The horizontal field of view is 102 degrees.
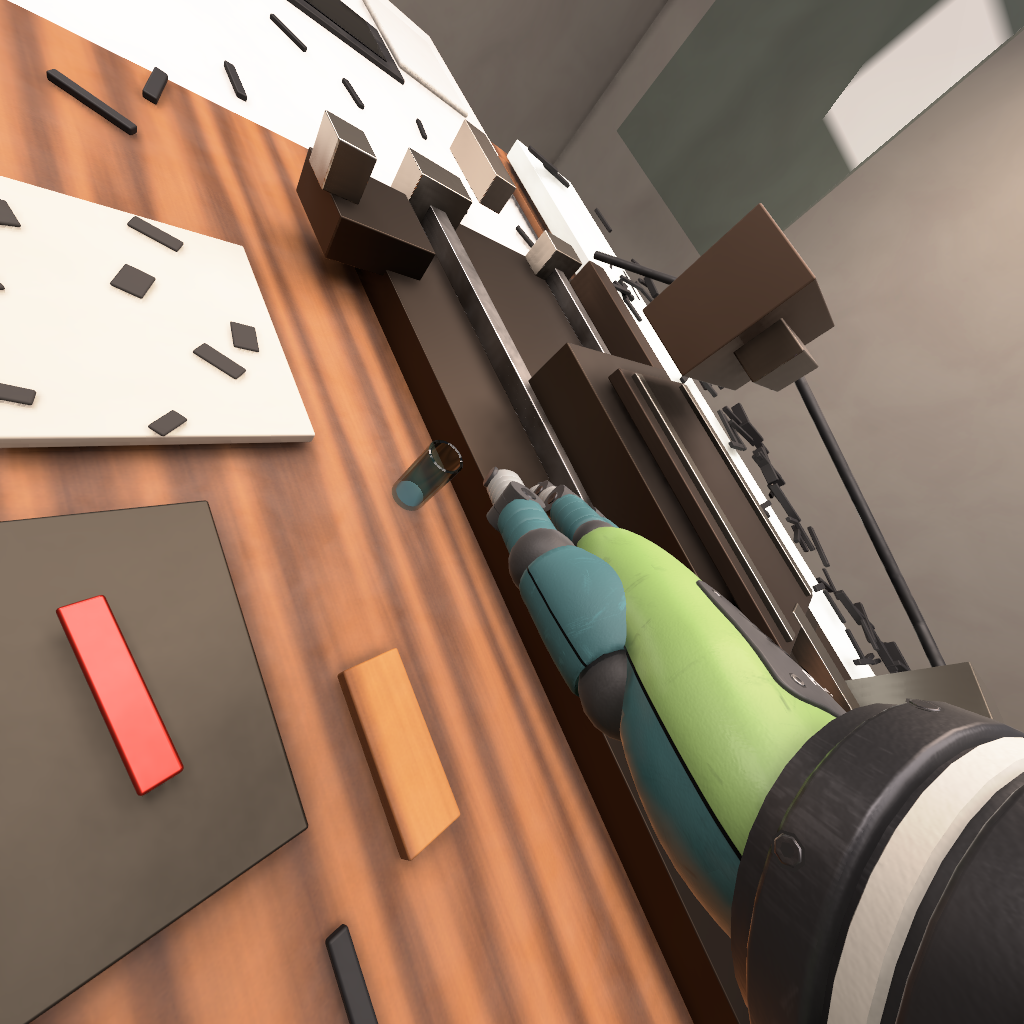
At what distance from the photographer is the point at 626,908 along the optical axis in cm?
36.8

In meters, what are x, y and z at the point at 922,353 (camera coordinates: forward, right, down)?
(1.632, 1.634, -0.631)

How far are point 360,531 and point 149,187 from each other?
38.6cm

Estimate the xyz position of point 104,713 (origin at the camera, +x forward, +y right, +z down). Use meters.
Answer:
(0.195, -0.194, 0.096)

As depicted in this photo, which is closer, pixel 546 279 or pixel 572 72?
pixel 546 279

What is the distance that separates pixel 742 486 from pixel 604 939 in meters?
0.519

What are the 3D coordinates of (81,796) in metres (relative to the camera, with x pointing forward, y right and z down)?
(0.194, -0.203, 0.134)

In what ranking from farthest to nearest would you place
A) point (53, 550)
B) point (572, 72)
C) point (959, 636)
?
point (572, 72) → point (959, 636) → point (53, 550)

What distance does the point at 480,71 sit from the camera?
195.7 cm

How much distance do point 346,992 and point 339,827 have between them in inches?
2.98

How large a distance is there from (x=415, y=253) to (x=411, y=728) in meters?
0.500

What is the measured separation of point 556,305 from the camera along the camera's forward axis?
79.0cm

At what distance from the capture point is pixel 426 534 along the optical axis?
41.2 cm

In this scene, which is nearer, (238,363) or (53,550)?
(53,550)

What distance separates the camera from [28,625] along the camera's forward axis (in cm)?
20.7

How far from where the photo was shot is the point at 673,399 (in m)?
0.566

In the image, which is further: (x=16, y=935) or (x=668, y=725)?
(x=16, y=935)

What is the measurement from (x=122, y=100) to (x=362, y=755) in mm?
666

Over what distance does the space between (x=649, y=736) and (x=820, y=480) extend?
2.317 meters

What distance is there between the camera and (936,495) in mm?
1664

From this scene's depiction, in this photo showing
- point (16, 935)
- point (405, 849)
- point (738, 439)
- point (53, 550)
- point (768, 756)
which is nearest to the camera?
point (768, 756)

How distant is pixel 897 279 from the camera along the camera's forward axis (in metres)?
1.647

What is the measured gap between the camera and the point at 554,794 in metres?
0.373
